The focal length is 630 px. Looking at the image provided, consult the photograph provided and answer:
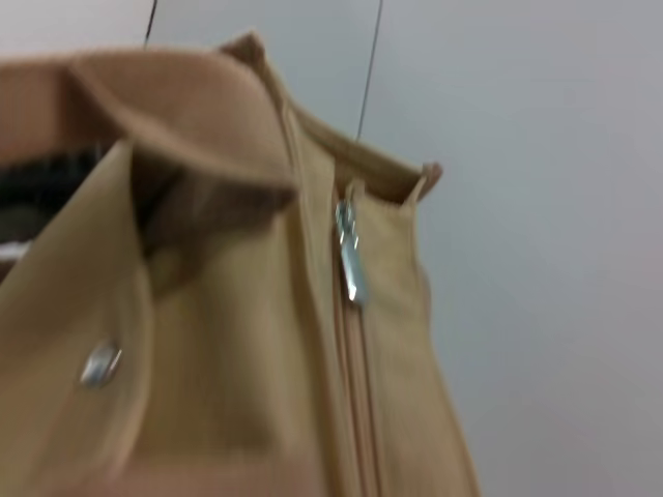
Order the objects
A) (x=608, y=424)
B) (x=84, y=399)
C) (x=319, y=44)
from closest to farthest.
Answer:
(x=84, y=399) → (x=608, y=424) → (x=319, y=44)

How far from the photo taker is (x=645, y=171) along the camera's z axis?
509mm

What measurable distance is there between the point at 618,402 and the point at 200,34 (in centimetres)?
68.9

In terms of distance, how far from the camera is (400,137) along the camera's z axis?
25.36 inches

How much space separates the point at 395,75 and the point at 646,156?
0.878 ft

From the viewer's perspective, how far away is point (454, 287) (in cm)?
57.4

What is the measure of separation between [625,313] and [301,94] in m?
0.426

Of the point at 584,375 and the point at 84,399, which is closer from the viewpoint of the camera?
the point at 84,399

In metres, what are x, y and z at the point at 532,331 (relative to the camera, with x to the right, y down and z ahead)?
(0.162, 0.068, 0.526)

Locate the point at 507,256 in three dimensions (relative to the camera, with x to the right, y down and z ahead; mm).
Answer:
(149, 6, 554)

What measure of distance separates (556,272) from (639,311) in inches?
2.72

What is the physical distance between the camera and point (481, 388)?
53.9 cm

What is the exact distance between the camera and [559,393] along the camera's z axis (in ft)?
1.657

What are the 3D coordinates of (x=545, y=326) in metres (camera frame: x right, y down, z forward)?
(0.171, 0.064, 0.522)

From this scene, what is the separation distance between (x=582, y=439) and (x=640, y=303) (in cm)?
11.4

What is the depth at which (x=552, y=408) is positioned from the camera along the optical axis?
0.505 metres

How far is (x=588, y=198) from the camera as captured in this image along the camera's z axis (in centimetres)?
52.8

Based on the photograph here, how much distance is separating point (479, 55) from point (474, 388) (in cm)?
31.9

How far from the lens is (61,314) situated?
259 millimetres

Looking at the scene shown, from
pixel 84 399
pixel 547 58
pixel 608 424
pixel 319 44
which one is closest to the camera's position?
pixel 84 399

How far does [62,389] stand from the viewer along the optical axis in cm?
24.8

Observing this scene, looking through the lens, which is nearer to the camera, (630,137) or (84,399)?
(84,399)

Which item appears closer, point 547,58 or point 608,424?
point 608,424
